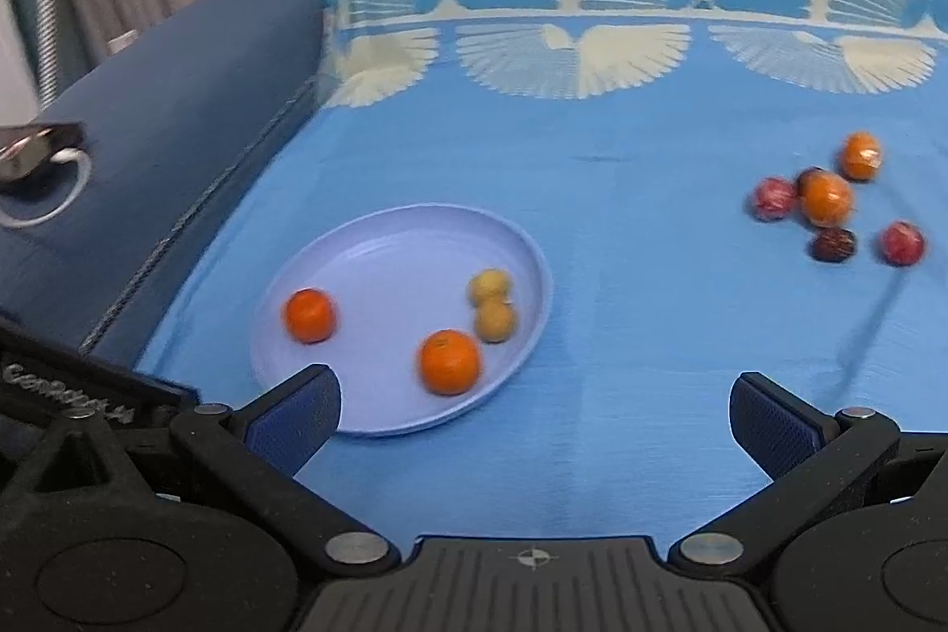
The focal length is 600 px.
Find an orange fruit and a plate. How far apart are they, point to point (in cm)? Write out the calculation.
Orange fruit: pixel (449, 359), depth ≈ 33.1 cm
Plate: pixel (395, 271), depth ≈ 42.6 cm
Difference across the image ≈ 6.8 cm
Depth difference = 42.6 - 33.1 = 9.5 cm
Total distance = sqrt(difference across the image^2 + depth difference^2) = sqrt(6.8^2 + 9.5^2) = 11.7 cm
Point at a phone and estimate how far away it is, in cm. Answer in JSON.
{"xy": [28, 152], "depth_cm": 32.3}
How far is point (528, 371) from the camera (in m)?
0.350
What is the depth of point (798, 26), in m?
0.649
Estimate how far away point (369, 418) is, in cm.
33.1
